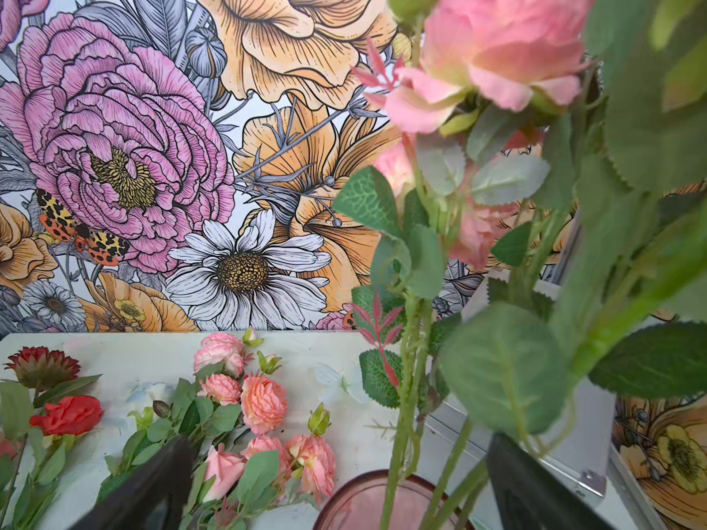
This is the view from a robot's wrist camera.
### Where along the depth axis is point 156,99, counting from the camera?
40.3 cm

### Work out how far point 283,131 is from the camera's viewpoint.
42.3 cm

### How far does the camera sit from point 292,227?
49.9 cm

### Tell me the distance between point 84,345 and point 287,164.
56.7 cm

### What's the 3D distance point 228,35 to point 292,227?
24.8 cm

### Camera-to-point 228,35 range?
36.8 cm

### Less than 70 cm from the camera: is that where point 287,164 is? (Y/N)
Y

### how far is point 283,131 from point 156,99 in real life
17.6 cm

